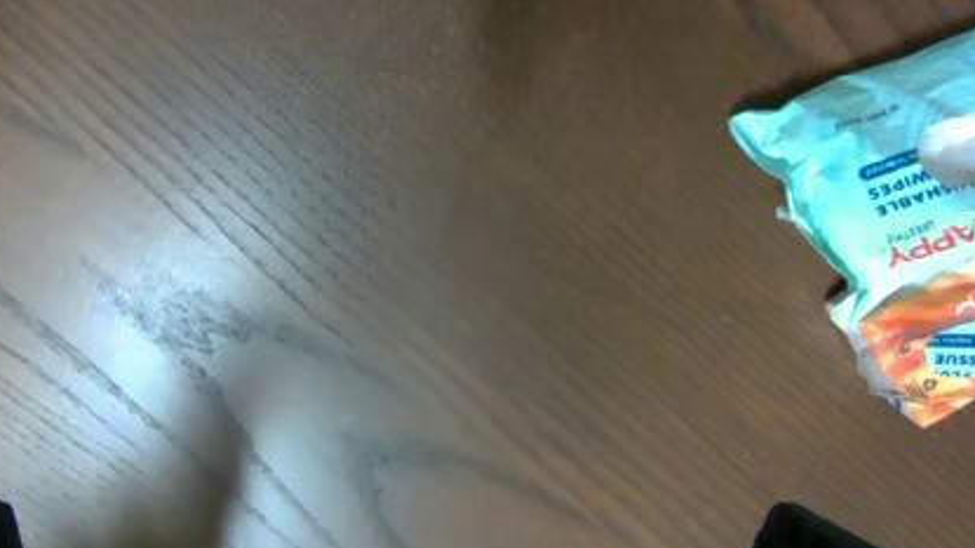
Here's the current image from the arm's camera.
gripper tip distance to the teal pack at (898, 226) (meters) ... 0.226
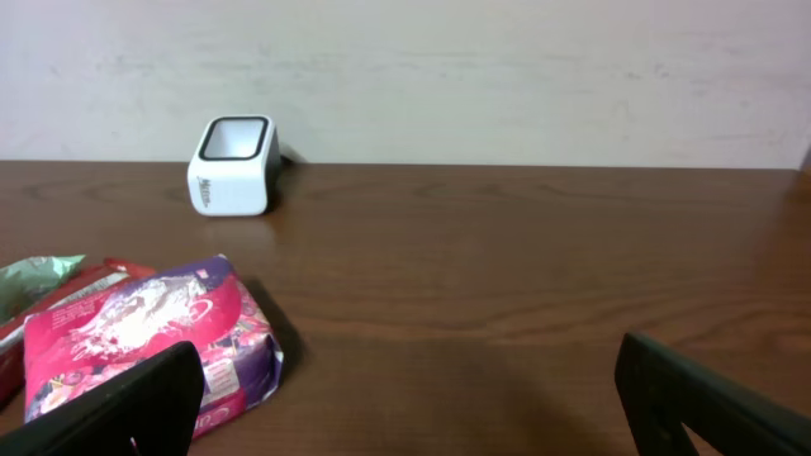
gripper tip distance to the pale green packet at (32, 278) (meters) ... 0.381
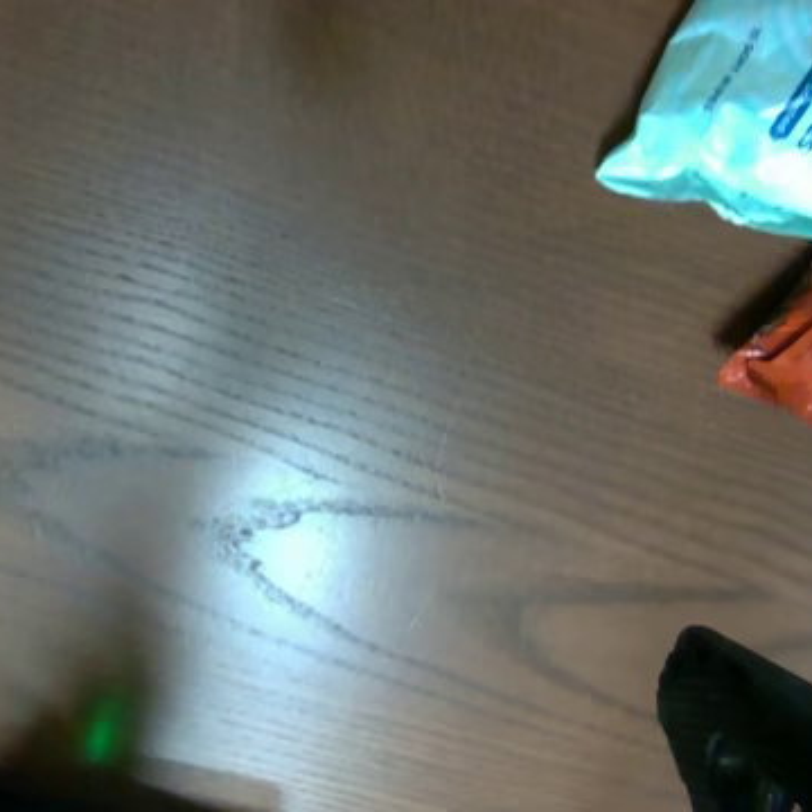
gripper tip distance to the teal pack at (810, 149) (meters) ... 0.185
